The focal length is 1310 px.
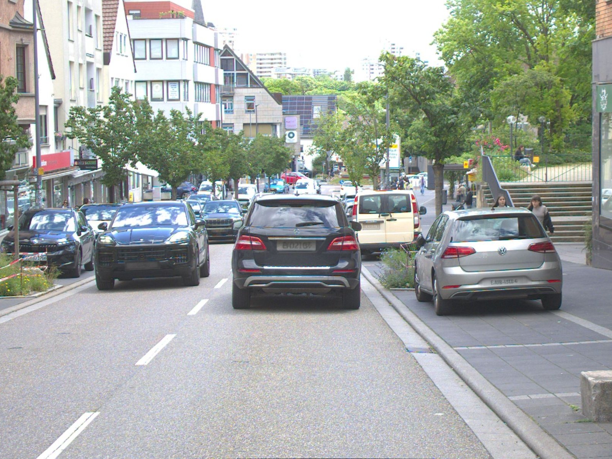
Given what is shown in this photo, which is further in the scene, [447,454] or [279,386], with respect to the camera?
[279,386]

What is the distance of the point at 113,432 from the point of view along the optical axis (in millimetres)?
9196

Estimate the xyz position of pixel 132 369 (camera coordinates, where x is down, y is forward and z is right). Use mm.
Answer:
(1362, 12839, -1702)

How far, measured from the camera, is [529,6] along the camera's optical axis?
205 ft

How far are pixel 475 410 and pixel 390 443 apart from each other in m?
1.78

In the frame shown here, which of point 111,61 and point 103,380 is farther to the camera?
point 111,61

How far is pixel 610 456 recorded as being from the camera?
8.17m

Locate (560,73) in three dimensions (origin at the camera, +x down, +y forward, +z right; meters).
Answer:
(-7.64, 64.52, 12.56)

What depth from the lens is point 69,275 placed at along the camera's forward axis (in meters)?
26.2

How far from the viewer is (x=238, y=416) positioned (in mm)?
9814

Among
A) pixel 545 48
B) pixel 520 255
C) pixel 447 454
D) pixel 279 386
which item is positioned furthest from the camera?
pixel 545 48

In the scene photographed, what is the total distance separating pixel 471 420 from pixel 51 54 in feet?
154

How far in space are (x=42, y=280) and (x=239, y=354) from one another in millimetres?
11638

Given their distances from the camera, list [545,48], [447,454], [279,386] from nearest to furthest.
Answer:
[447,454]
[279,386]
[545,48]

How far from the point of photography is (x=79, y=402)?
10.7 m

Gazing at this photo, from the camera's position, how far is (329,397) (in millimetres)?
10951

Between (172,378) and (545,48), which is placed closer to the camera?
(172,378)

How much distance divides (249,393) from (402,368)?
7.50ft

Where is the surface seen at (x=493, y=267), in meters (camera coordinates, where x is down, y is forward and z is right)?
(0.51, 17.51, 2.51)

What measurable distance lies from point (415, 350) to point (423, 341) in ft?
3.04

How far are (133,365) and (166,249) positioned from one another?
39.3 ft

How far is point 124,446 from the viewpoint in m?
8.59

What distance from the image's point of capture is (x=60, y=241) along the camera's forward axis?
28718 millimetres
